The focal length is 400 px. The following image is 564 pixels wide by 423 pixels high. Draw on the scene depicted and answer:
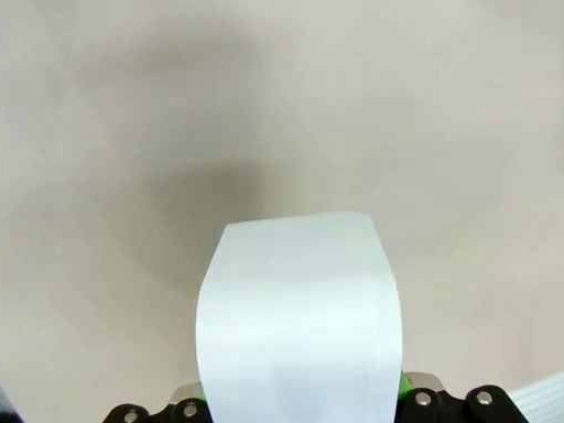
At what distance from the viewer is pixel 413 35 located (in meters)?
0.192

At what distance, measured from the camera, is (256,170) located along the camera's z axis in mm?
214

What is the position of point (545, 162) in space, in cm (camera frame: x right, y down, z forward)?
(17.9, -3.6, 23.0)

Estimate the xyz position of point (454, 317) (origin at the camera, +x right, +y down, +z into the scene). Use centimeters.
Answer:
(12.8, 7.7, 27.0)

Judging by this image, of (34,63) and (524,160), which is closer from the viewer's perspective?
(34,63)

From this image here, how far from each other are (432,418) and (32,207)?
229 mm

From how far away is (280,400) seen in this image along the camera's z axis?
0.084 meters

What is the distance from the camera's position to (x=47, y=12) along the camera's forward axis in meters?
0.167

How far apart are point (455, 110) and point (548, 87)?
0.246 ft

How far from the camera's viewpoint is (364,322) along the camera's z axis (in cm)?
8.1

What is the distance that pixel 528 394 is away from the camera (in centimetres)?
53.6

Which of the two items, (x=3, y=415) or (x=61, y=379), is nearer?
(x=61, y=379)

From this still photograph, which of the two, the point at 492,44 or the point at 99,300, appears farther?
the point at 99,300

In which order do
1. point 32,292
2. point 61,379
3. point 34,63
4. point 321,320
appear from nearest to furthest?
point 321,320 < point 34,63 < point 32,292 < point 61,379

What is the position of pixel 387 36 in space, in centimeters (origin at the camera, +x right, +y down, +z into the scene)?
(5.5, -9.2, 19.2)

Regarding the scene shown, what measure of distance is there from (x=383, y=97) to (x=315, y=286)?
0.150 meters

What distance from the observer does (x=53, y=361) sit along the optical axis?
0.815ft

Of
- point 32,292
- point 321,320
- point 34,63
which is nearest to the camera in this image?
point 321,320

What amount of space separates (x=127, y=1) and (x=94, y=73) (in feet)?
0.134

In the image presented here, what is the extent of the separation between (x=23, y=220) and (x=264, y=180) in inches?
5.89

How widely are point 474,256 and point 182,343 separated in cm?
20.7

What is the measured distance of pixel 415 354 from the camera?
27.9 cm

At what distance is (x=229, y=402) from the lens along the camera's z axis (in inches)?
3.34
